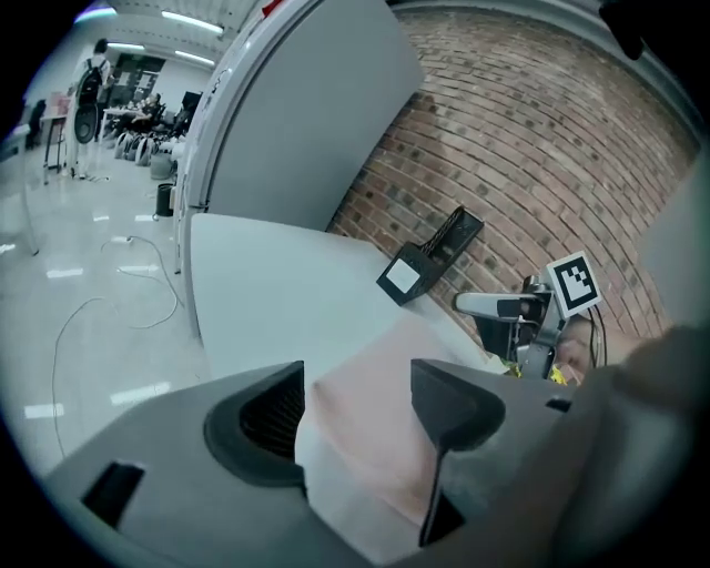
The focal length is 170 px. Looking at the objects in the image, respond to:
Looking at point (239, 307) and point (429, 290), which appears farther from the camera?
point (429, 290)

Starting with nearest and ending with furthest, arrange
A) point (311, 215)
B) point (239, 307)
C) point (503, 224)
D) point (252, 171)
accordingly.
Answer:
point (239, 307) < point (252, 171) < point (503, 224) < point (311, 215)

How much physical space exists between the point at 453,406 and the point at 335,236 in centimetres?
52.1

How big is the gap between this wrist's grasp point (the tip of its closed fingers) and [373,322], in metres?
0.18

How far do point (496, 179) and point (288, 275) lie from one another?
0.67 metres

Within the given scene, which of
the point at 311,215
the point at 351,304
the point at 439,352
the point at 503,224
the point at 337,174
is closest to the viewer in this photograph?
the point at 351,304

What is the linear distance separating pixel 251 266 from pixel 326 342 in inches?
6.09

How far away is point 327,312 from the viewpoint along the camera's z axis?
0.806 ft

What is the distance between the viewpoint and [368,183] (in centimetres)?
68.0

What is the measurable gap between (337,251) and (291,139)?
14.13 inches

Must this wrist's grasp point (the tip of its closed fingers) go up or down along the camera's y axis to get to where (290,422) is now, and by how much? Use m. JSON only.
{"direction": "down", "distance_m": 0.017}

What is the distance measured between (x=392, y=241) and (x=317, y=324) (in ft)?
1.71

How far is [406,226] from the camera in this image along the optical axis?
0.61 m

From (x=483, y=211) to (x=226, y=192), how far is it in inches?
30.71

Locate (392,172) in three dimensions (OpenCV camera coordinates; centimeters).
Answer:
(14.5, -45.0, 61.4)

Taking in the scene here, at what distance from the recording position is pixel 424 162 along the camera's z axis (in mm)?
534

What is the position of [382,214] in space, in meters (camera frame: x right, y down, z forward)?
(0.104, -0.276, 0.662)

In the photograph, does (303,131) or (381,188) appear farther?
(381,188)

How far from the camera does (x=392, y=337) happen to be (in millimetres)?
285

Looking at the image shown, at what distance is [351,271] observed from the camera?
392 millimetres

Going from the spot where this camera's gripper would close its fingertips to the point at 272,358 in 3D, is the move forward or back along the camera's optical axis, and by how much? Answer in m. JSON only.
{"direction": "forward", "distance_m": 0.039}

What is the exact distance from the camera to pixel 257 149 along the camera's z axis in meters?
0.34

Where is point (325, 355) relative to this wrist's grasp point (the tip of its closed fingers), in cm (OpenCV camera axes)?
(-4.5, 3.5, 7.8)

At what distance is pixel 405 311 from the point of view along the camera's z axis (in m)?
0.39

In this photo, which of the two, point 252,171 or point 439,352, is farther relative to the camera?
point 252,171

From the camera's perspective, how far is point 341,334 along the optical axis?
228 millimetres

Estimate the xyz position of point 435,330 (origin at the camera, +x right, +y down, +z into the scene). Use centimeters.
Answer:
(20.4, 12.7, 40.4)
